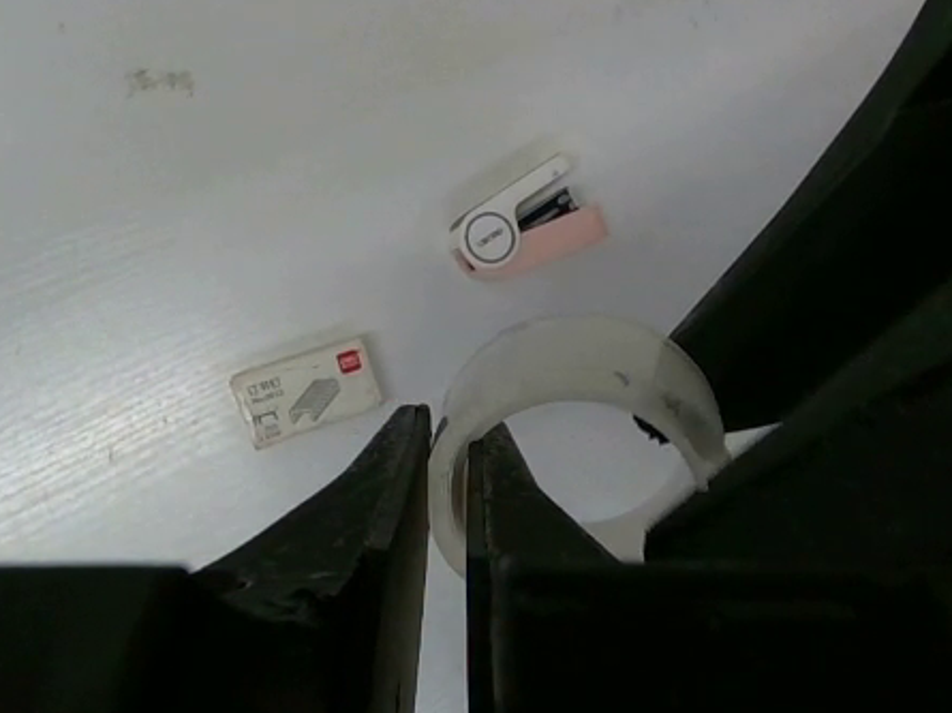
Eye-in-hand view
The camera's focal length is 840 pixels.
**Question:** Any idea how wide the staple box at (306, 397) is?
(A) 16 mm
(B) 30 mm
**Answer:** (B)

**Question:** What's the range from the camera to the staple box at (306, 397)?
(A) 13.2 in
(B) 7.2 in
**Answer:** (A)

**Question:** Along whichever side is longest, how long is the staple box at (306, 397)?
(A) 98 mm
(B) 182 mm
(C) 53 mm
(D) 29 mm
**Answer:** (C)

